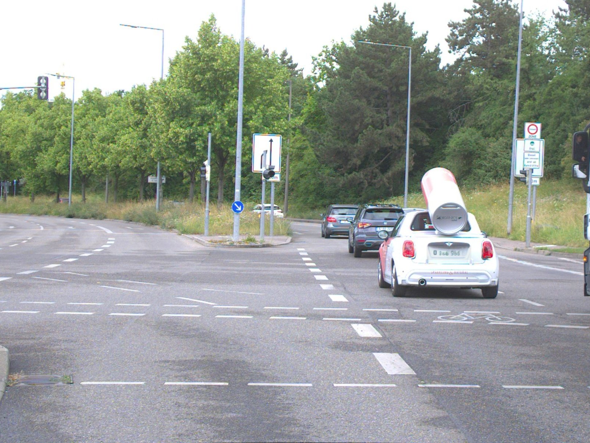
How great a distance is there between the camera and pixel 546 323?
1612 centimetres

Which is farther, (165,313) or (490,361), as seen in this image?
(165,313)

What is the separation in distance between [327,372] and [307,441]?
334 centimetres

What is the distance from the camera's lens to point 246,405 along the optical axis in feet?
30.6

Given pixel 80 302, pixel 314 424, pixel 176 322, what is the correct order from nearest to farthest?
pixel 314 424
pixel 176 322
pixel 80 302

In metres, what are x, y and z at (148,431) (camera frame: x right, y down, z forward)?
(-0.96, 1.37, 8.31)

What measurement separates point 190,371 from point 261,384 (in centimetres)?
102

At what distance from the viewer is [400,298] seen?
2042cm

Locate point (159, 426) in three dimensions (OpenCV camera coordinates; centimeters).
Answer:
(-91, 136, 845)

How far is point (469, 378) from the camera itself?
1078 cm

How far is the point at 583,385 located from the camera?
10.6m

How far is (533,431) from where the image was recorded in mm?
8452

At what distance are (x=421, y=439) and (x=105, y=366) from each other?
4.01 m

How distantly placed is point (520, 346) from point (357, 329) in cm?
235

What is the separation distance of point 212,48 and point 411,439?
182ft

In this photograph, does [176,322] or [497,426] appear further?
[176,322]

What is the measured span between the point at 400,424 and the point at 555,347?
5094 mm

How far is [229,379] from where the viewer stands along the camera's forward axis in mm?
10718

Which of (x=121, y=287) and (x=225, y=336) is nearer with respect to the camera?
(x=225, y=336)

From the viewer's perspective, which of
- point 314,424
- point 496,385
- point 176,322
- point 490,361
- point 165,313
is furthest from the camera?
point 165,313

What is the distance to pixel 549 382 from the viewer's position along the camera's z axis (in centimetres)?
1063

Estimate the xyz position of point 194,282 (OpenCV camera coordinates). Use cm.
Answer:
(-187, 113, 2361)

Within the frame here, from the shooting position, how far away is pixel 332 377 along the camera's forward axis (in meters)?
10.8
